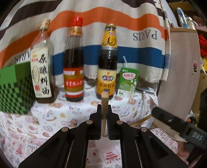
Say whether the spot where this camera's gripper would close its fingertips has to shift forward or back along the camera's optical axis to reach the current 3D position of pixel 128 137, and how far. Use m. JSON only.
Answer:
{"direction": "back", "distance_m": 0.077}

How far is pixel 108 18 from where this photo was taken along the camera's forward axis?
0.188 m

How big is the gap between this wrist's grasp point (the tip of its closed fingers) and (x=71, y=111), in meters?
0.118

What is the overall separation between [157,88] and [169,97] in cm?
8.7

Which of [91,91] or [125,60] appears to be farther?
[91,91]

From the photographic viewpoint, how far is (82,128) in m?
0.067

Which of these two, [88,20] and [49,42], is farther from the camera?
[88,20]

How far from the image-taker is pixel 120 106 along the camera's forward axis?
260 mm

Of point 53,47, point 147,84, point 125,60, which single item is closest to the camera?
point 53,47

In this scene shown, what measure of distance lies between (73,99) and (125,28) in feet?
1.002

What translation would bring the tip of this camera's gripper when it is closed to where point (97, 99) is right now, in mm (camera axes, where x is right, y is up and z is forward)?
(-18, -10, 122)

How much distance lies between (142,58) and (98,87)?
0.196 metres

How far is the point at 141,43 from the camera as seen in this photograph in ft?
0.819

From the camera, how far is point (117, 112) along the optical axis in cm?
26.6

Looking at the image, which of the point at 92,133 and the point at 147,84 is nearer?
the point at 92,133

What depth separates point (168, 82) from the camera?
271 mm

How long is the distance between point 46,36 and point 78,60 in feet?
0.409

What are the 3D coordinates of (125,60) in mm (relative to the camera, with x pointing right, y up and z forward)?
(83, 93, 272)

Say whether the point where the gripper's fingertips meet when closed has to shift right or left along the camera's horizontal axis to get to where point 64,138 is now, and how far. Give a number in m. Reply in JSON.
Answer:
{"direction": "left", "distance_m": 0.034}

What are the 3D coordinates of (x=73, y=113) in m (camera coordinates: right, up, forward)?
(-0.085, -0.078, 0.207)

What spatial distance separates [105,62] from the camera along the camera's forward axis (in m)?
0.217

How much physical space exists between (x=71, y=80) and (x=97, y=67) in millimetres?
92

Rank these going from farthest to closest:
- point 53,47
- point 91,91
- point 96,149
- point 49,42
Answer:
point 91,91 → point 96,149 → point 53,47 → point 49,42

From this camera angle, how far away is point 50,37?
16.6 cm

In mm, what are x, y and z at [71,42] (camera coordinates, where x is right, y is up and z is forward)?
(-84, 117, 179)

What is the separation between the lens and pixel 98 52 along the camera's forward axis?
226mm

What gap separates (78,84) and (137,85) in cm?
29.3
